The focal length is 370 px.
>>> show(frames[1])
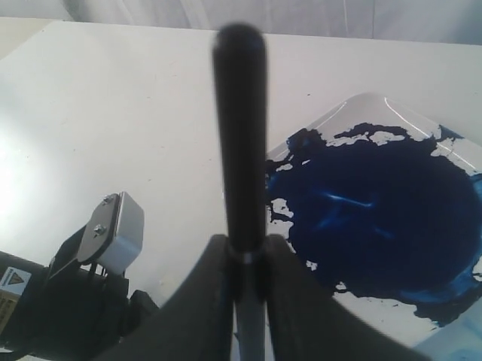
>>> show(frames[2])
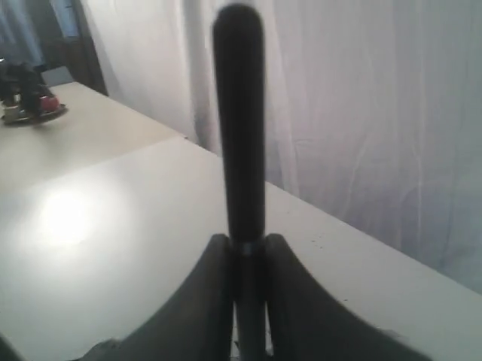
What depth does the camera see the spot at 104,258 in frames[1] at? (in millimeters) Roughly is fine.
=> 242 millimetres
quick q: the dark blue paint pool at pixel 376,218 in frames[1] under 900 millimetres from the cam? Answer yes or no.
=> yes
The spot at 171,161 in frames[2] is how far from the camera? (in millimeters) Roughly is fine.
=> 1064 millimetres
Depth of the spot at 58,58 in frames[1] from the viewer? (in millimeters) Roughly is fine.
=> 859 millimetres
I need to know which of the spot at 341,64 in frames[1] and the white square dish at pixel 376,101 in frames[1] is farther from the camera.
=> the spot at 341,64 in frames[1]
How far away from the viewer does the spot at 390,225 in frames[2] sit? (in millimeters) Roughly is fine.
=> 729 millimetres
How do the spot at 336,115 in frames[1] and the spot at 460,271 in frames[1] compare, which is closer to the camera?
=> the spot at 460,271 in frames[1]
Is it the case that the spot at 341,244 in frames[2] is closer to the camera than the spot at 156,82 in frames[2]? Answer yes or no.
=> yes
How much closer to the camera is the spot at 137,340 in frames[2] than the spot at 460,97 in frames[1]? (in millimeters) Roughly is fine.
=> 382 millimetres
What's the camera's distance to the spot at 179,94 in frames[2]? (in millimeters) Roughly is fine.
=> 1443 millimetres
